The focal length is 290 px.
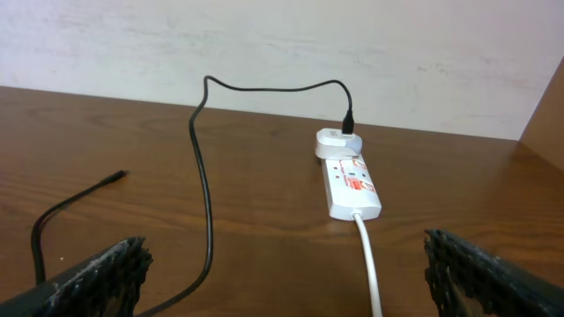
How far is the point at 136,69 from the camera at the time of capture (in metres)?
0.570

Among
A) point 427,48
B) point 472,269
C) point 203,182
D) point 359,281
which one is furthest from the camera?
point 427,48

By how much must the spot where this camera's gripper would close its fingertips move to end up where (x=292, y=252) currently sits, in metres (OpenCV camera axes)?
(0.014, 0.066, 0.209)

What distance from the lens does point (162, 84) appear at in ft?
1.923

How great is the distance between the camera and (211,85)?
1.925ft

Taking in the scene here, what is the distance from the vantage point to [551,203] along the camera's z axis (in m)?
0.425

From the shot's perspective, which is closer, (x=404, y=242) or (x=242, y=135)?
(x=404, y=242)

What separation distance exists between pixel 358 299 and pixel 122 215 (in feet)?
0.881

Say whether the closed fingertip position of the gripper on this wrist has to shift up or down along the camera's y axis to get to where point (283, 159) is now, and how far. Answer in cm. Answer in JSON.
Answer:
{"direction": "up", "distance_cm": 3.0}

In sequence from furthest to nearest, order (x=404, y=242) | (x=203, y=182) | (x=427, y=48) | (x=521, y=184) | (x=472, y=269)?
1. (x=427, y=48)
2. (x=521, y=184)
3. (x=203, y=182)
4. (x=404, y=242)
5. (x=472, y=269)

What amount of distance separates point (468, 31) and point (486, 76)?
0.344 feet

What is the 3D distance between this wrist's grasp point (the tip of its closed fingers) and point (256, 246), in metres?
0.221

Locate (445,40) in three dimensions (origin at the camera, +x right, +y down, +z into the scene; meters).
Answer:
(0.315, -0.220, 0.538)

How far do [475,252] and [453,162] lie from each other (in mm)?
507

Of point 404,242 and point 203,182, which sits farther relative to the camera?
point 203,182

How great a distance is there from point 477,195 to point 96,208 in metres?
0.520

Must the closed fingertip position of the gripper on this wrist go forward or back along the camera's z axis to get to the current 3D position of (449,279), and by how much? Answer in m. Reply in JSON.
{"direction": "back", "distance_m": 0.018}

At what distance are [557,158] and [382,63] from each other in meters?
0.381

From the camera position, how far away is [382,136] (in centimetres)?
57.0

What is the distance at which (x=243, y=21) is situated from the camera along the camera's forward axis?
525 millimetres

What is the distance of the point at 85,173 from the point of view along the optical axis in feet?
1.264

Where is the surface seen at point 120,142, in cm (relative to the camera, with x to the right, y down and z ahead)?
(-25.7, -2.4, 46.0)

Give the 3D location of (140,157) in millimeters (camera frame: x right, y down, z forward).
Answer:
(-209, 0, 428)

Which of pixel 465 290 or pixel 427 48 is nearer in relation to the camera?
pixel 465 290

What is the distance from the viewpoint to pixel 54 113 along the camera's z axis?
0.526 meters

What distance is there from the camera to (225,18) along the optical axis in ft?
1.713

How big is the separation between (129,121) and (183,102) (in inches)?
4.69
